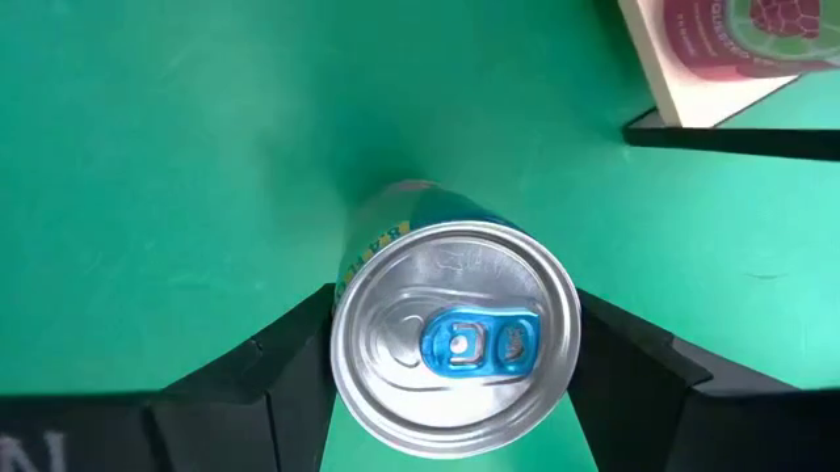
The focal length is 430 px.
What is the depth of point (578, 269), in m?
0.258
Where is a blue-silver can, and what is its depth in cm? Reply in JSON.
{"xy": [453, 355], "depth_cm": 9.2}
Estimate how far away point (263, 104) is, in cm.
21.5
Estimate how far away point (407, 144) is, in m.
0.229
